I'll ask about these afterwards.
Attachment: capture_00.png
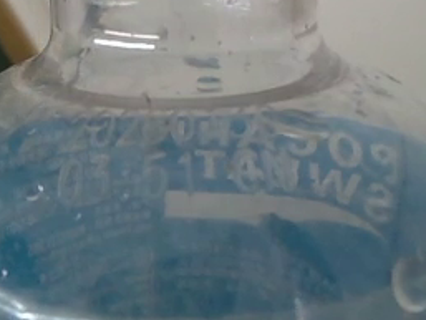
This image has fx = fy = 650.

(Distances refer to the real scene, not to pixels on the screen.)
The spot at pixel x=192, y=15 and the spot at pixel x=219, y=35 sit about 0.3 cm from each other.
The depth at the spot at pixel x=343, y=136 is 6.1 cm.
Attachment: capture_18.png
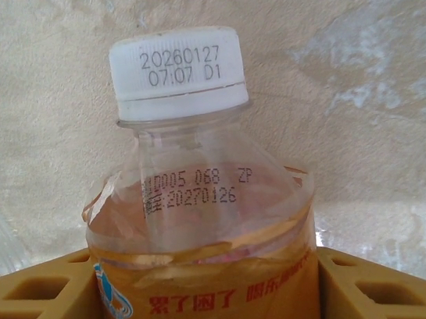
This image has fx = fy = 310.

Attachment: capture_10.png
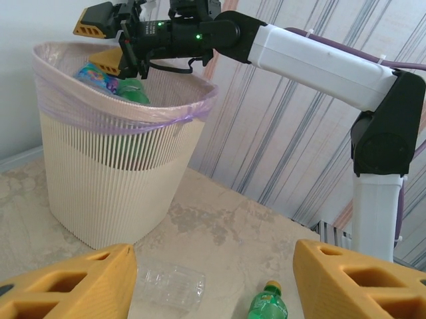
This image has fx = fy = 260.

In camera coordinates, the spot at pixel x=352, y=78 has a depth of 33.0 cm.
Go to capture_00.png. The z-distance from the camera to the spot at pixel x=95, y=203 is 5.5 cm.
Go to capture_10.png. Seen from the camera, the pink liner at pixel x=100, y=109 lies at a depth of 30.7 cm.
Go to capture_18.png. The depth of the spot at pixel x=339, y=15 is 9.4 cm.
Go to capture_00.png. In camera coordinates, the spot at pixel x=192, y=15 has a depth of 5.9 cm.
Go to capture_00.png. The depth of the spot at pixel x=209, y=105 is 6.0 cm.
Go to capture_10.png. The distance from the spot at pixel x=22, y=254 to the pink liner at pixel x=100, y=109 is 29.5 cm.
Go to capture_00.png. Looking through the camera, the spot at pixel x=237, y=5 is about 6.0 cm away.
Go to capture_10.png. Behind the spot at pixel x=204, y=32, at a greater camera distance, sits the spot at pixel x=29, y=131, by 30.9 cm.
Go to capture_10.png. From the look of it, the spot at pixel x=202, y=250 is 53.9 cm from the camera.
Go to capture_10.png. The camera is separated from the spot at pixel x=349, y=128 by 65.4 cm.
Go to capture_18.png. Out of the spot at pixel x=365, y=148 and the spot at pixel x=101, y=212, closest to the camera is the spot at pixel x=101, y=212.
